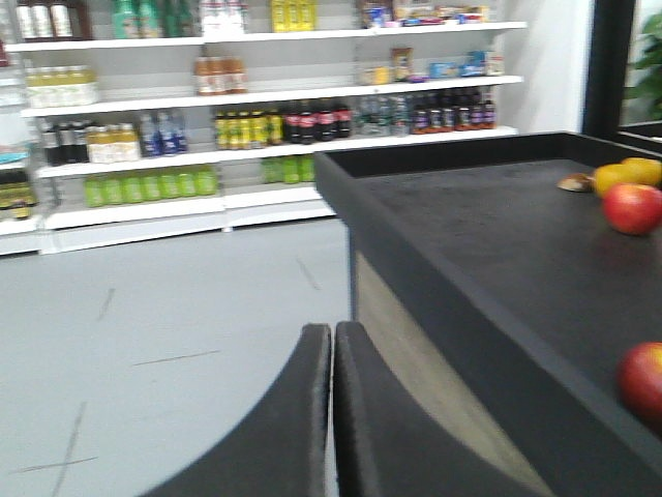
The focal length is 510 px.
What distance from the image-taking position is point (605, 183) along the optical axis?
106.4 cm

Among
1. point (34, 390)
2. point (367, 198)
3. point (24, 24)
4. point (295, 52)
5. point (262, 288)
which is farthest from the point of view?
point (295, 52)

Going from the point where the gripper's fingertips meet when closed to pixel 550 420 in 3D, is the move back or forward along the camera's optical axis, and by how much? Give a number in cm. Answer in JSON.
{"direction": "forward", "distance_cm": 34.3}

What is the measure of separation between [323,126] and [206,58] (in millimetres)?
735

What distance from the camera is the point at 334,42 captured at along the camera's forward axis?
3047mm

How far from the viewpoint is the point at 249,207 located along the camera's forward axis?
2.875m

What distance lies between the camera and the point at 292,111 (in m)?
3.023

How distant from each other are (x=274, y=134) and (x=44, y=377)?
174.5 cm

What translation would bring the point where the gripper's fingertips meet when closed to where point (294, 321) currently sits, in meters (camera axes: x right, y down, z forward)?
(-0.134, 0.308, 1.839)

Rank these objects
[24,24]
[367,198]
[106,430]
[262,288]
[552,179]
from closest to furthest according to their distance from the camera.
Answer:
[367,198], [552,179], [106,430], [262,288], [24,24]

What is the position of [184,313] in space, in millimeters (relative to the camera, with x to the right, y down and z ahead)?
(-578, 320, 2057)

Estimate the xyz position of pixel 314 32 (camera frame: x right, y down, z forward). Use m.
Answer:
(-0.076, -1.070, 2.738)

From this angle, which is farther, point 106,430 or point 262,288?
point 262,288

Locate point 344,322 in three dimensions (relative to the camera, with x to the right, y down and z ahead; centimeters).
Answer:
(0.4, 2.0, 11.4)

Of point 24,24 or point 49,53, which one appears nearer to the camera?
point 24,24

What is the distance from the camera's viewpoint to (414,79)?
3.034m

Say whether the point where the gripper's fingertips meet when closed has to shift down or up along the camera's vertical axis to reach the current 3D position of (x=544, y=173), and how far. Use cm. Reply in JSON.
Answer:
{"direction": "up", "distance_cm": 18.1}

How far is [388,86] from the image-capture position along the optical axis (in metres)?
2.936

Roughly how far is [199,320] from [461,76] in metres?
2.194

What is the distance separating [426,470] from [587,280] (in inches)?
31.18

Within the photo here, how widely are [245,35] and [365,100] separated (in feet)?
2.744

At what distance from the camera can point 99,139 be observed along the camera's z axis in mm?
2643

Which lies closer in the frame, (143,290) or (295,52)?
(143,290)

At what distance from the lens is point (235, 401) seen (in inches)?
60.96

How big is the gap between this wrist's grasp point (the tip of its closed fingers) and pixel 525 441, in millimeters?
467

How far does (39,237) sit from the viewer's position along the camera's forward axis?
104.14 inches

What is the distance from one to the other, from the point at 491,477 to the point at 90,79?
9.660 feet
